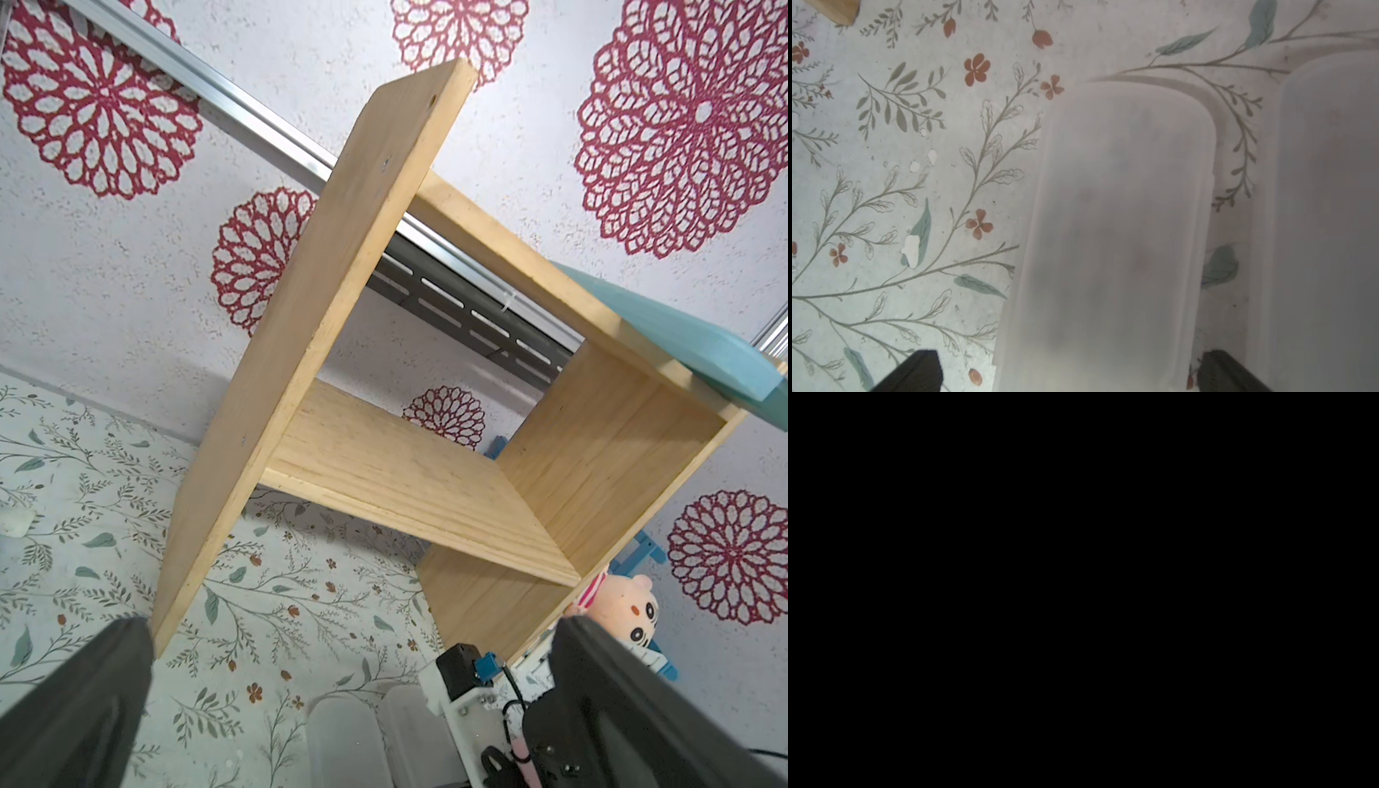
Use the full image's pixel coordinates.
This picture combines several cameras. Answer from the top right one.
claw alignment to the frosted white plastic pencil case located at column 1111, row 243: 0.02 m to the right / 0.01 m up
